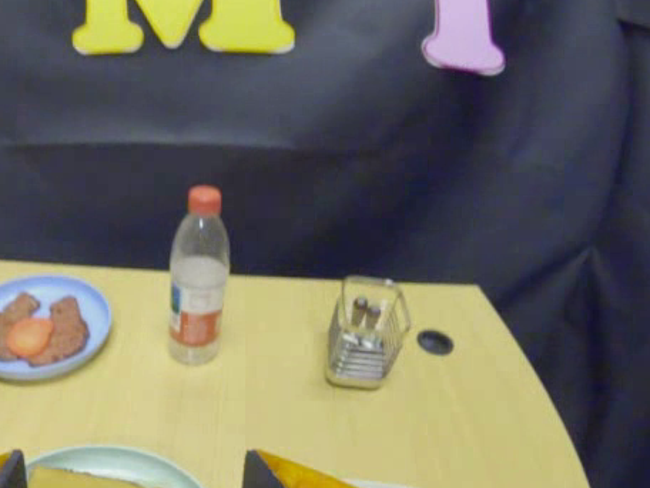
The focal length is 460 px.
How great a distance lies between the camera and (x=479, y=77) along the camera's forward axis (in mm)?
747

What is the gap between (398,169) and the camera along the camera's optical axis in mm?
808

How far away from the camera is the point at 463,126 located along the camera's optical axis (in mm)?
789

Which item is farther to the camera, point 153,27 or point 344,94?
point 344,94

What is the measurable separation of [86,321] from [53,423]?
17.8cm

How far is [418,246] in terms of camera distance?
0.895 m

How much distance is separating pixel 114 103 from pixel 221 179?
8.97 inches

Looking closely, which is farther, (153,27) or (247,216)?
(247,216)

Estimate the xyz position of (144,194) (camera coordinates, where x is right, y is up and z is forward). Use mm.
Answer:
(-299, 98, 726)

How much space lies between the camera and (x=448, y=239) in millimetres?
898

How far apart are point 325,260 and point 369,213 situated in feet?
0.428

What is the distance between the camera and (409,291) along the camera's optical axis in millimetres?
732

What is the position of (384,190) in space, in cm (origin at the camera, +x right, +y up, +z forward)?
(11.1, 10.7, 82.3)

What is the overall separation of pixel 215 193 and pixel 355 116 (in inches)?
15.67

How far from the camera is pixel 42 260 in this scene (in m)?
0.723

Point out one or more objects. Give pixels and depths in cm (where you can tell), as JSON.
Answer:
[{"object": "wire holder", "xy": [367, 331]}, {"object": "red-capped bottle", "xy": [198, 277], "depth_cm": 44.8}, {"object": "wooden table", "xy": [459, 410], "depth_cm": 51.4}]

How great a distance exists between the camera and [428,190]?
0.840 m

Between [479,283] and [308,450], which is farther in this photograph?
[479,283]
